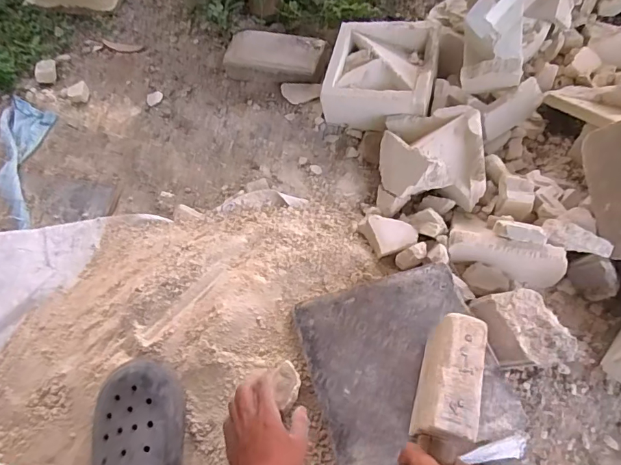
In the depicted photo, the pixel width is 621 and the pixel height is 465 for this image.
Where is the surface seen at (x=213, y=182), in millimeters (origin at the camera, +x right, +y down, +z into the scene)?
(-190, -98, 865)

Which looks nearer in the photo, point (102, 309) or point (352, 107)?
point (102, 309)

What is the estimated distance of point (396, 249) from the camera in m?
0.71

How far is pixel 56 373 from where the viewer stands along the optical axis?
2.122 ft

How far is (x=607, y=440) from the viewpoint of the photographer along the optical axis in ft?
2.01

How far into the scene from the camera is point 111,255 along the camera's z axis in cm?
77.1

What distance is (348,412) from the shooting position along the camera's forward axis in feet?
1.89

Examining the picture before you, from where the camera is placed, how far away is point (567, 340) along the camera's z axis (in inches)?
23.02

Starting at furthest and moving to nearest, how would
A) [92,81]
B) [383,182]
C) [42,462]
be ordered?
[92,81] → [383,182] → [42,462]

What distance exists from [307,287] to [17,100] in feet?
2.62

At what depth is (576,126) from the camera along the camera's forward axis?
84.7 centimetres

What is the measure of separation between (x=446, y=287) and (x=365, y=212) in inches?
8.32

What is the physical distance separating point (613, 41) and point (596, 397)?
2.323 ft

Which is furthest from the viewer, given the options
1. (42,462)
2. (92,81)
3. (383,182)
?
(92,81)

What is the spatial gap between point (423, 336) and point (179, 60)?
838 mm

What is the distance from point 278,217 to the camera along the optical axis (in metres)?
0.76

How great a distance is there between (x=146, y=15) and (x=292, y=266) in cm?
87.7

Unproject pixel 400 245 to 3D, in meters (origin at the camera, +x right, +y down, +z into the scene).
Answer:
(0.144, 0.020, 0.712)

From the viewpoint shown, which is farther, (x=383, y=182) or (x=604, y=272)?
(x=383, y=182)

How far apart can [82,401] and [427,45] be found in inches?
32.97

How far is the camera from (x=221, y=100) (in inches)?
37.94

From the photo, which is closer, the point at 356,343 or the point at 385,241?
the point at 356,343

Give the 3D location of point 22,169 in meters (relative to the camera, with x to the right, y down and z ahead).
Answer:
(-0.577, -0.126, 0.889)
